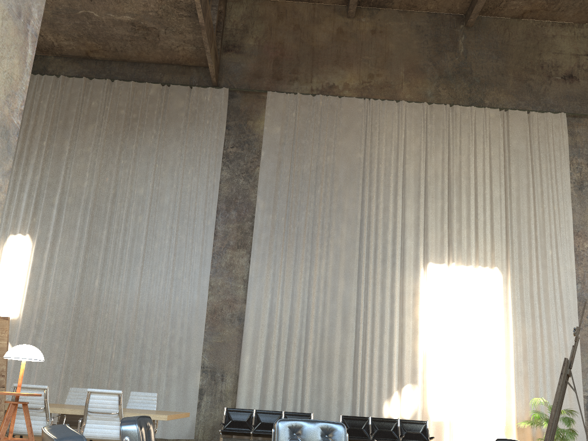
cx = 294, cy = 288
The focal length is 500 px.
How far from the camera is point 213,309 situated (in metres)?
11.7

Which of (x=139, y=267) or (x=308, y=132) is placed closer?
(x=139, y=267)

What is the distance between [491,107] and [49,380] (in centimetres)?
1264

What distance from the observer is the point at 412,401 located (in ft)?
36.9

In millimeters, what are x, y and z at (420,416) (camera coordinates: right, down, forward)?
(2816, 2831, 11225)

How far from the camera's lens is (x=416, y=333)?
11552mm

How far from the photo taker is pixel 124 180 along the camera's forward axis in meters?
12.2

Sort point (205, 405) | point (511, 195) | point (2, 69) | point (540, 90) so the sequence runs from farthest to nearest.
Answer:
1. point (540, 90)
2. point (511, 195)
3. point (205, 405)
4. point (2, 69)

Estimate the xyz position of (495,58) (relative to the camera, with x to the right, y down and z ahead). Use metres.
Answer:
(5.37, -6.11, 13.42)

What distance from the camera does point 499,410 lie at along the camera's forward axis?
442 inches

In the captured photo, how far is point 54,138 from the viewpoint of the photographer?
1245cm

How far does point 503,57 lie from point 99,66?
1063 cm

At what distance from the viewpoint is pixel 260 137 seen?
501 inches

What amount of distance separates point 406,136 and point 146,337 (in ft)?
26.1

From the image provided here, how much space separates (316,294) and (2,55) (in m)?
8.71

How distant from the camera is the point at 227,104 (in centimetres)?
1272

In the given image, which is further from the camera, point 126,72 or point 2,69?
point 126,72

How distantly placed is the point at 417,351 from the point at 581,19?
10.2 m

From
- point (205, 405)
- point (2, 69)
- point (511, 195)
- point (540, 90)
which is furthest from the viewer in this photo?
point (540, 90)

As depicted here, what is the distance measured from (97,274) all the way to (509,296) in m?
9.59

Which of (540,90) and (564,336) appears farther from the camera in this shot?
(540,90)

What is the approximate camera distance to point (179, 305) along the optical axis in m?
11.6

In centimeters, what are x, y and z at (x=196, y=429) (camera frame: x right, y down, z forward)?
(-216, 312, 1115)
